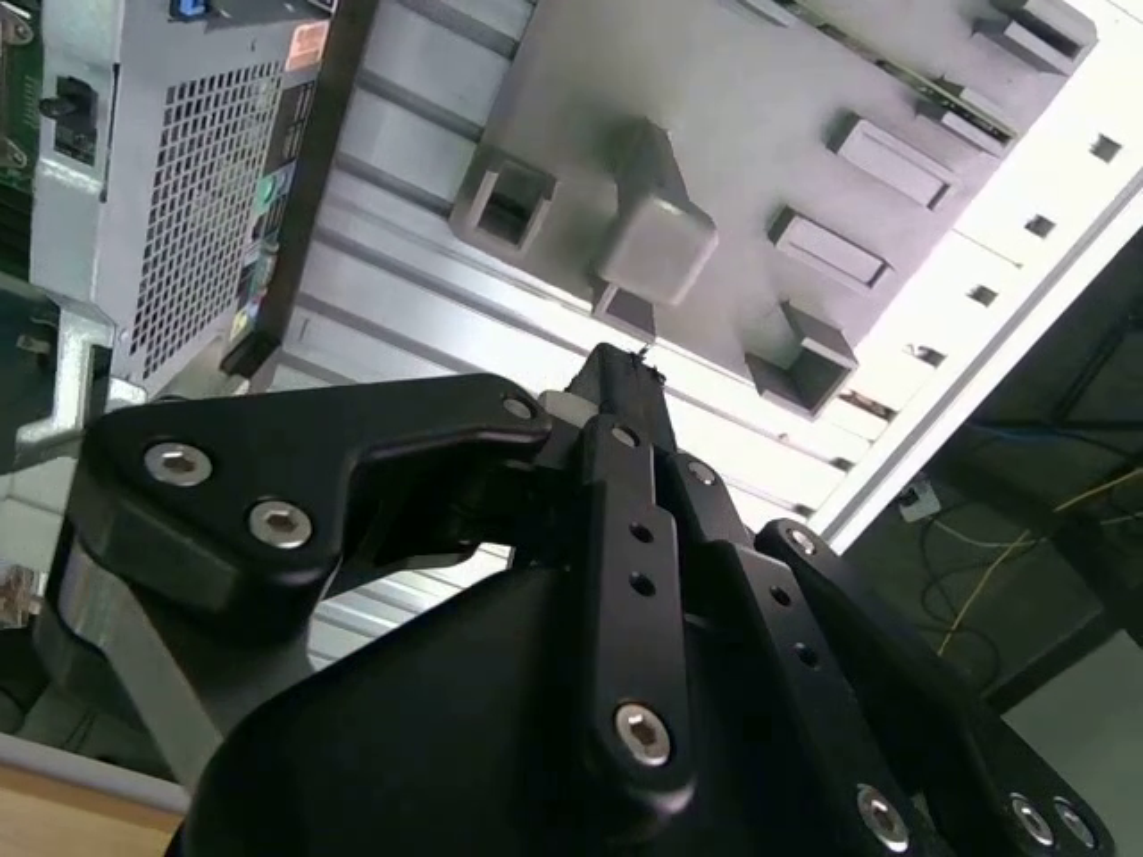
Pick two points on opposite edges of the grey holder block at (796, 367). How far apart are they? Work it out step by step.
Actual span ≈ 4.8 cm
Edge pixels: (771, 401), (828, 325)
Span in pixels = √((828 - 771)² + (401 - 325)²) = 95 px
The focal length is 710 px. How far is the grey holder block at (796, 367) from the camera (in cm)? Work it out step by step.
Distance = focal length · actual span / span in pixels = 710 · 4.8 / 95 = 35.9 cm
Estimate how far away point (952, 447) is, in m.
1.309
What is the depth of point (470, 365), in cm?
39.4
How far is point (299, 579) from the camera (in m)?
0.068
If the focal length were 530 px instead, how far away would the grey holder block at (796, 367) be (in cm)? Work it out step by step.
Distance = focal length · actual span / span in pixels = 530 · 4.8 / 95 = 26.8 cm
